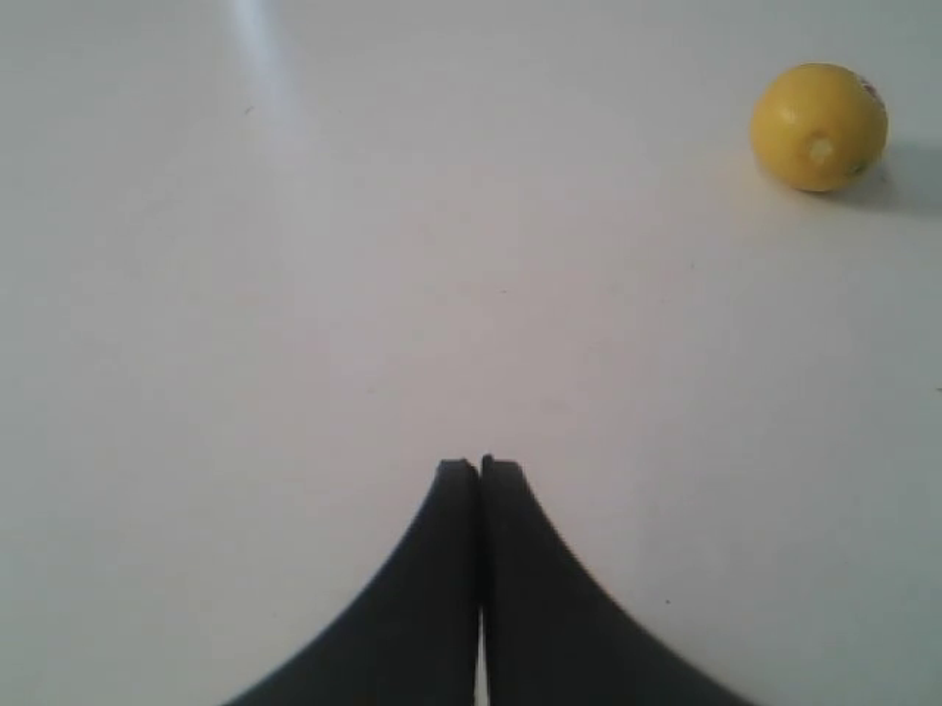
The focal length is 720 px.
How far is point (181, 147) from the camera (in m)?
0.435
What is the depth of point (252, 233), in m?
0.373
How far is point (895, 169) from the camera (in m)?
0.376
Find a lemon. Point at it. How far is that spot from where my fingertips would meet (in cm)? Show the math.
Where the fingertips would meet: at (479, 513), depth ≈ 12.0 cm
Lemon: at (820, 124), depth ≈ 33.5 cm
Ahead = object depth - fingertip depth = 33.5 - 12.0 = 21.5 cm
Right of the fingertips ≈ 15.9 cm
Down from the fingertips ≈ -12.2 cm
Total distance = sqrt(ahead^2 + right^2 + down^2) = sqrt(21.5^2 + 15.9^2 + (-12.2)^2) = 29.4 cm
